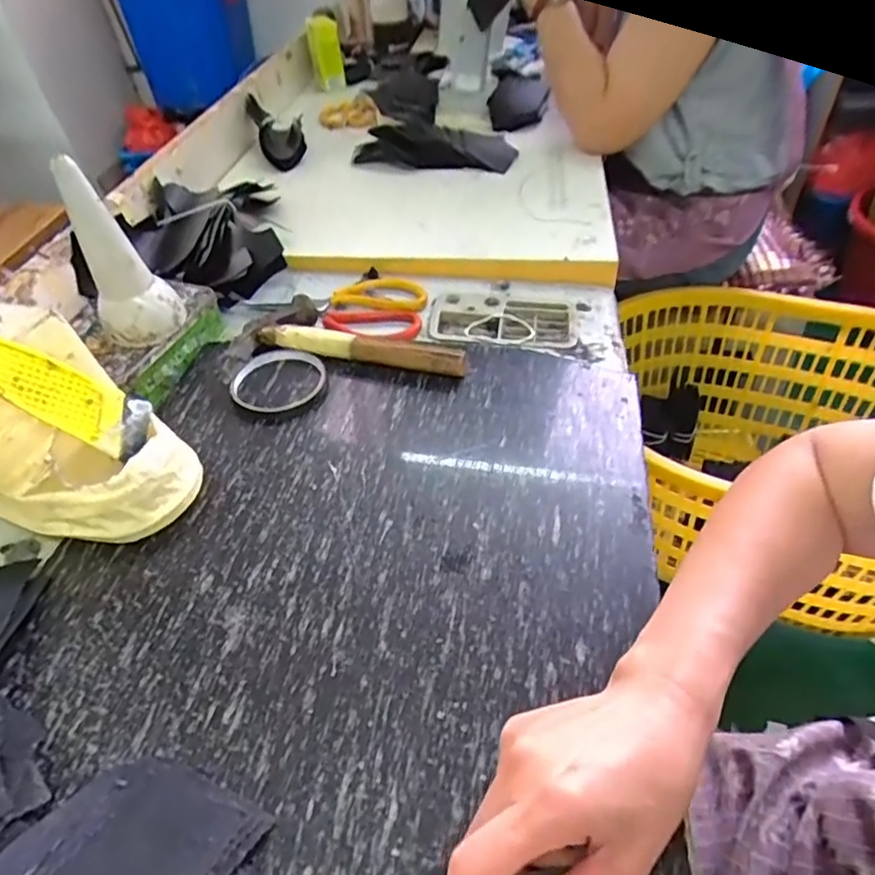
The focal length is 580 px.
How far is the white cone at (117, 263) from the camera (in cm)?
48.9
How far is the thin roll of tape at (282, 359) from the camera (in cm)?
51.7
